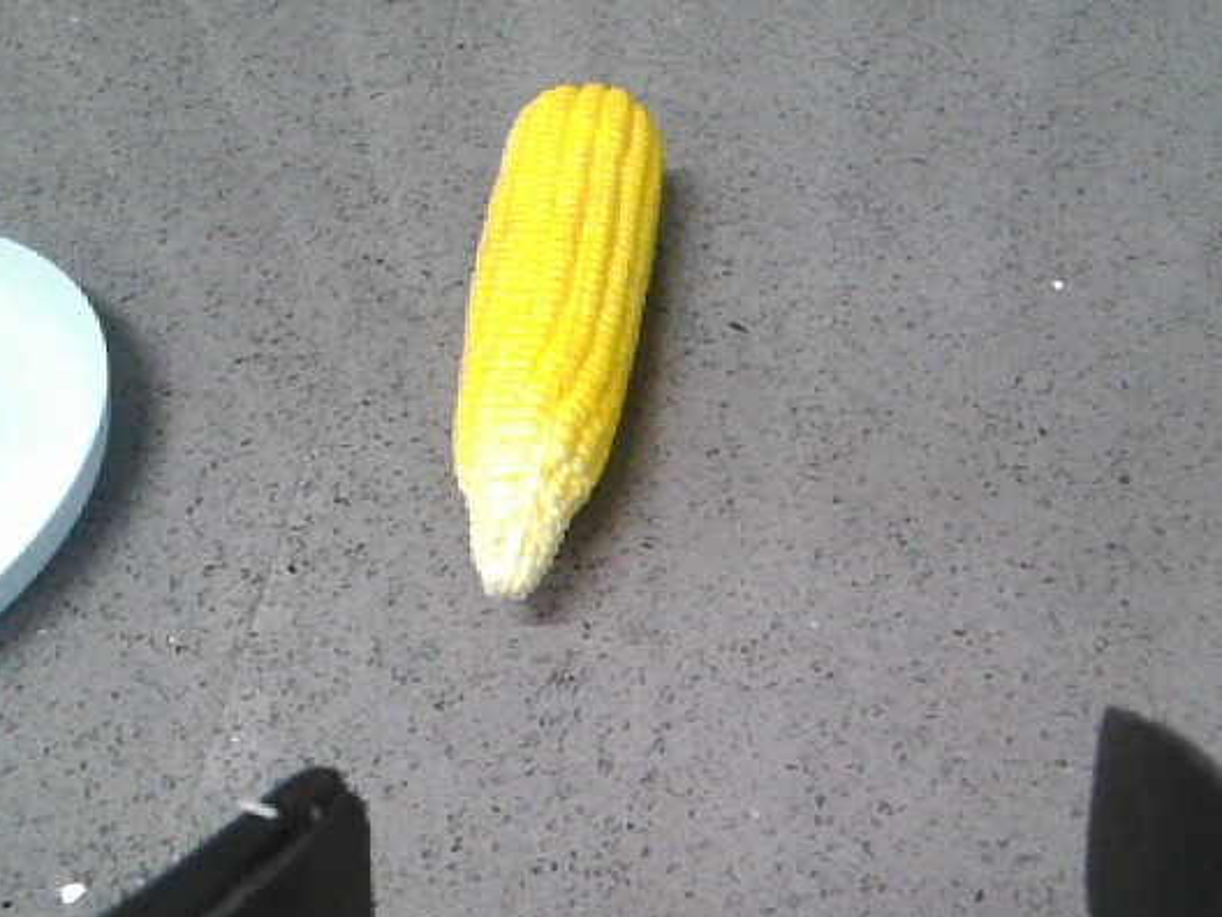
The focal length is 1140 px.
Which half, bottom or top, does the plate at column 45, row 376 occupy after the frame is given a three-quarter turn clockwise?
=> Bottom.
If the centre marker had to be moved to sit on the plate at column 45, row 376, should the marker go left or right?
=> Left.
